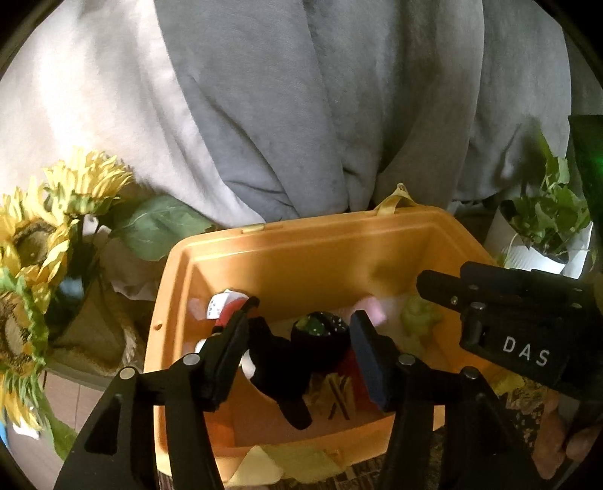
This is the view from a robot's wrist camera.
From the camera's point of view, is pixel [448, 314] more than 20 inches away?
Nope
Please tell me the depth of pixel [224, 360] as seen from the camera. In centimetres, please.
Approx. 8.1 centimetres
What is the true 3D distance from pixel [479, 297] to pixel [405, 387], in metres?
Approx. 0.061 metres
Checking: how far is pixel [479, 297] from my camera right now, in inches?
Approx. 3.4 inches
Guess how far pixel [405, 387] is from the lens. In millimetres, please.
Approx. 63 millimetres
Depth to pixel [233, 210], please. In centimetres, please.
Approx. 29.9 centimetres
